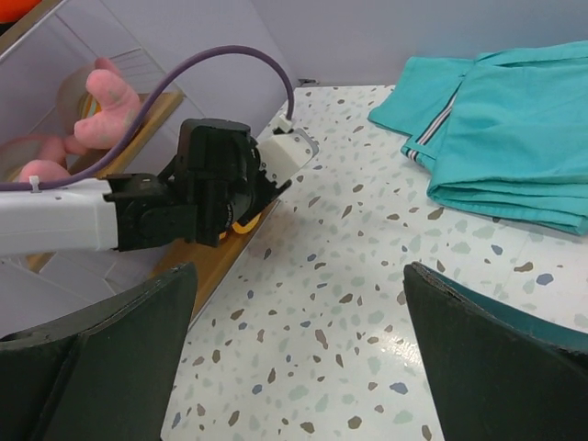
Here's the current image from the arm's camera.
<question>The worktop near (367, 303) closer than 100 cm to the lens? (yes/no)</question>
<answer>Yes</answer>
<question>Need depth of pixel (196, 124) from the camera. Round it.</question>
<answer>Approximately 35 cm</answer>
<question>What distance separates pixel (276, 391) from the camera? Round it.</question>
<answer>Approximately 45 cm</answer>
